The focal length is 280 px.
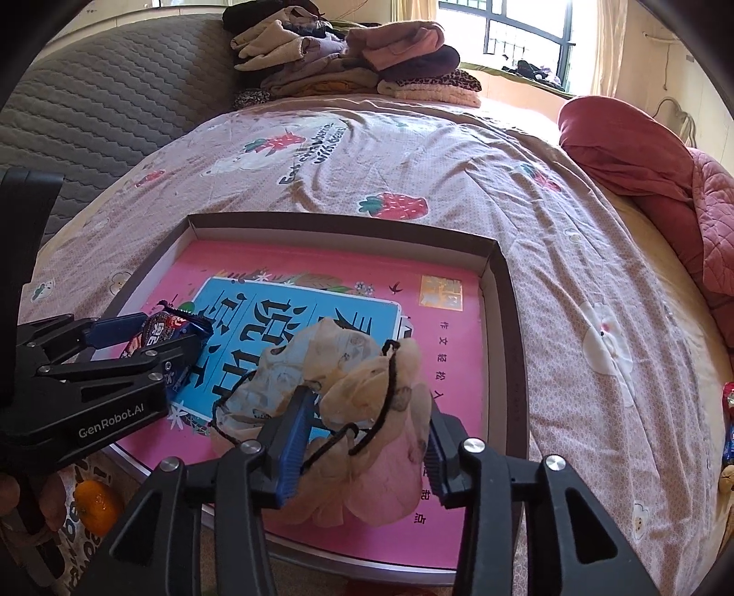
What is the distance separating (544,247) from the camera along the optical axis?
0.794 ft

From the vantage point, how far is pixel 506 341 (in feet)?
0.515

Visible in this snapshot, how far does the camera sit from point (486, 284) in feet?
0.660

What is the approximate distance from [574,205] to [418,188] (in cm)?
24.4

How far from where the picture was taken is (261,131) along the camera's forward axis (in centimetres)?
45.6

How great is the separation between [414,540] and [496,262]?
0.630 feet

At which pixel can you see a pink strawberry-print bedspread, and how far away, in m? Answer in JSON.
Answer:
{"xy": [413, 151], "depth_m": 0.368}

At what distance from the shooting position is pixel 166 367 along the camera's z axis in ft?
0.408

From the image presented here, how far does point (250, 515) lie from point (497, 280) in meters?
0.203

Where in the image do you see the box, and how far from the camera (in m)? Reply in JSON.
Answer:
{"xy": [505, 294], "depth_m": 0.174}

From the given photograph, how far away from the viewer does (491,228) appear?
259 mm

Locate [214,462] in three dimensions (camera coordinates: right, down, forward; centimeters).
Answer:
(-4.6, 4.3, 7.0)

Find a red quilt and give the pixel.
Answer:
[642,151]

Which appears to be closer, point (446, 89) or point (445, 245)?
point (445, 245)

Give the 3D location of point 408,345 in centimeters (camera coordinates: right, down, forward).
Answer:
(1.6, 0.9, 10.0)

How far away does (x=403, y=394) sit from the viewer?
8.9 cm

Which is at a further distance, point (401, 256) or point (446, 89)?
point (446, 89)

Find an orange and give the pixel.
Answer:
[97,504]

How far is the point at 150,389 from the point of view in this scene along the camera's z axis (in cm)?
8.9

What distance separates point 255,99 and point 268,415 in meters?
1.231

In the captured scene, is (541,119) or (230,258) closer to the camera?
(230,258)
